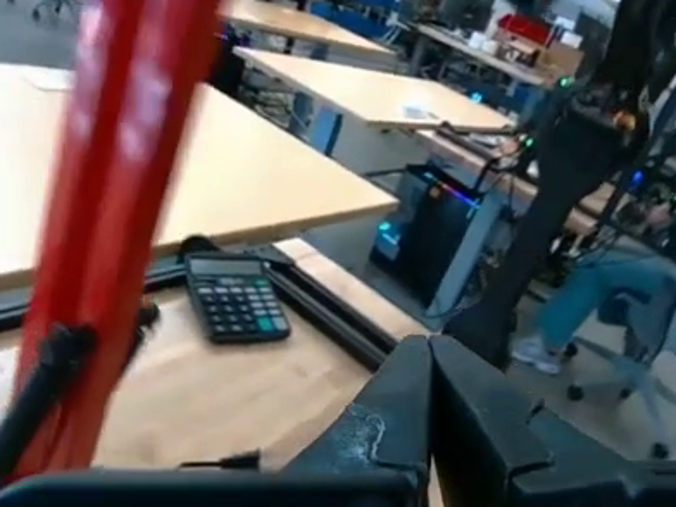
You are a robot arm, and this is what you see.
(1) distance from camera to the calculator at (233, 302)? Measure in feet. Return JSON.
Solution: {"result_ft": 2.5}
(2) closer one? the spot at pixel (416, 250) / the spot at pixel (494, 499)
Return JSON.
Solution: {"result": "spot at pixel (494, 499)"}
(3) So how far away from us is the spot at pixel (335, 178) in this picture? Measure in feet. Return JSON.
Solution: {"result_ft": 4.6}
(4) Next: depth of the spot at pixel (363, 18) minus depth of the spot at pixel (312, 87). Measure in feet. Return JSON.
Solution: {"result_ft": 8.2}
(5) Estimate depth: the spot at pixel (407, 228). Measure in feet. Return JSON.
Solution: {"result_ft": 8.7}
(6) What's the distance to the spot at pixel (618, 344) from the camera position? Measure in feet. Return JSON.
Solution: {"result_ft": 8.6}
